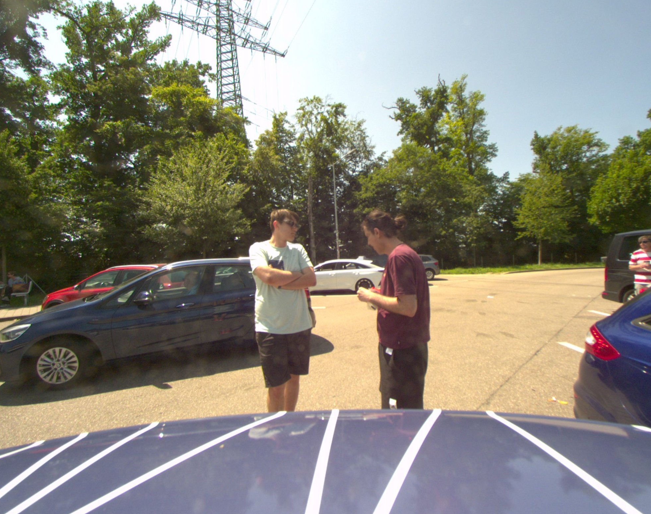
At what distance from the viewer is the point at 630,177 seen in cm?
2355

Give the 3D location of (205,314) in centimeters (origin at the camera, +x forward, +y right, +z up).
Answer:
(437, -171, -83)

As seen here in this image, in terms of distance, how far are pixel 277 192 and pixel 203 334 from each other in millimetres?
23328

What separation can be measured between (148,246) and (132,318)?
19.4 metres

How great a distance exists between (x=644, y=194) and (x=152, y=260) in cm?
3749

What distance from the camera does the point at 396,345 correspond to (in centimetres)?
162

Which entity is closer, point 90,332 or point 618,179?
point 90,332

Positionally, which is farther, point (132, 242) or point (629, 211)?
point (629, 211)

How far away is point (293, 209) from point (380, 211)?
7.92 meters

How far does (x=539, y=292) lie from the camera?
1155 cm

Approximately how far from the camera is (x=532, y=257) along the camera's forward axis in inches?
1330

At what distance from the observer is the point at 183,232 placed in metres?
18.1

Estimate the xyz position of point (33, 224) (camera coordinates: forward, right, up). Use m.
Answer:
(12.63, -11.77, 1.32)

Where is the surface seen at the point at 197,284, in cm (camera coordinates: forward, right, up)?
(465, -193, -43)

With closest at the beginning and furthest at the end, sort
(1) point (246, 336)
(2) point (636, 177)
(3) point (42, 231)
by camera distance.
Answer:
(1) point (246, 336) → (3) point (42, 231) → (2) point (636, 177)

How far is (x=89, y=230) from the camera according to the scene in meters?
21.6

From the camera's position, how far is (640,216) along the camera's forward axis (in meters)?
23.4

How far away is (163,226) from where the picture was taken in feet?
61.2

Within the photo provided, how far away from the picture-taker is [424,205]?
2673 cm

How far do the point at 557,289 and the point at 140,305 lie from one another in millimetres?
14701

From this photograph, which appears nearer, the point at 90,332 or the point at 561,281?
the point at 90,332

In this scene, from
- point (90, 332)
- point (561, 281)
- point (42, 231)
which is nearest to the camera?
point (90, 332)

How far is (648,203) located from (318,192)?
2684 centimetres
